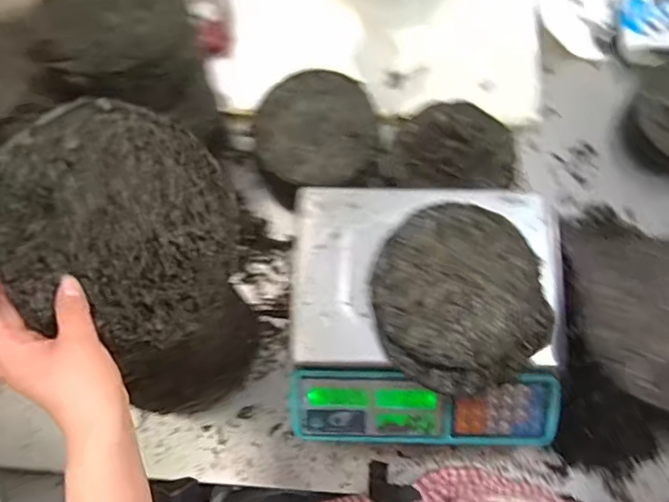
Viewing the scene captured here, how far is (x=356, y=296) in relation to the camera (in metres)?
0.599

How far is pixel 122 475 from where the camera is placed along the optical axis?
37.6 cm

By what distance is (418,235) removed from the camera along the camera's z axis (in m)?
0.602

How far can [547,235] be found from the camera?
612mm

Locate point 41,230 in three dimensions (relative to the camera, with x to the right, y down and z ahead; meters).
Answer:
(-0.206, -0.011, 0.403)

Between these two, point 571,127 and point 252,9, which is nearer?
point 571,127

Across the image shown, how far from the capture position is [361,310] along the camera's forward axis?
1.948 ft

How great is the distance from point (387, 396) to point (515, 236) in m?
0.247

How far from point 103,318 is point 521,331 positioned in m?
0.413

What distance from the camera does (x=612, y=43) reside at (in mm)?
901

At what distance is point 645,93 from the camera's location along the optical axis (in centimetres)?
82.4

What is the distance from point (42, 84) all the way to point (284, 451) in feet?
1.783

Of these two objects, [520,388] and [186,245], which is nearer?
[186,245]

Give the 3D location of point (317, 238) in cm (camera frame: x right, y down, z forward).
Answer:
(-1.6, -1.3, 63.5)

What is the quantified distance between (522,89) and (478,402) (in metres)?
0.562

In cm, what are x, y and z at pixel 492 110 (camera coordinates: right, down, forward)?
(27.9, -24.0, 87.7)

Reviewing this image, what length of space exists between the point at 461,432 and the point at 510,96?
0.581 meters

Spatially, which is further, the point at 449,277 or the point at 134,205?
the point at 449,277

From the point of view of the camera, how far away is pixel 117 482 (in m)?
0.371

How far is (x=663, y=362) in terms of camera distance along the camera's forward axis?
47.7cm

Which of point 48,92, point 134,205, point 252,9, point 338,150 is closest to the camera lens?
point 134,205

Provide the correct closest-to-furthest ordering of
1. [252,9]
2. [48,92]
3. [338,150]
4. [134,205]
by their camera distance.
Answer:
[134,205] < [48,92] < [338,150] < [252,9]

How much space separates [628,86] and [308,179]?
57.2 centimetres
